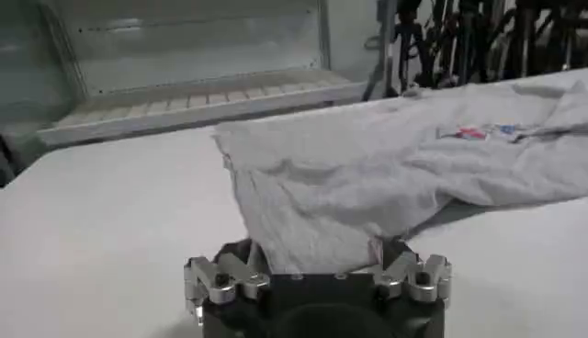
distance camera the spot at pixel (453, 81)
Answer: ~121.3 centimeters.
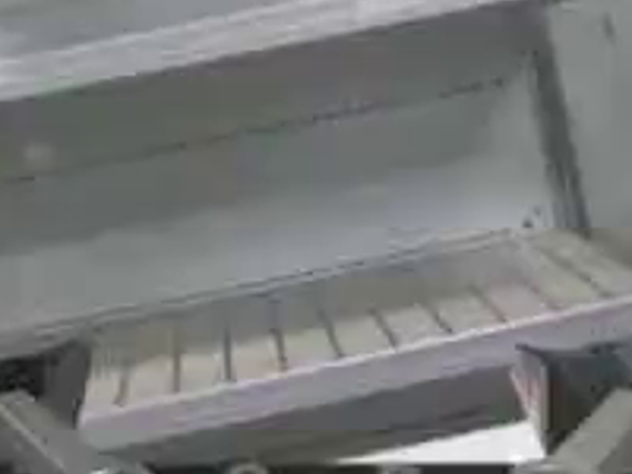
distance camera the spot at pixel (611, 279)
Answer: ~120.3 centimeters.
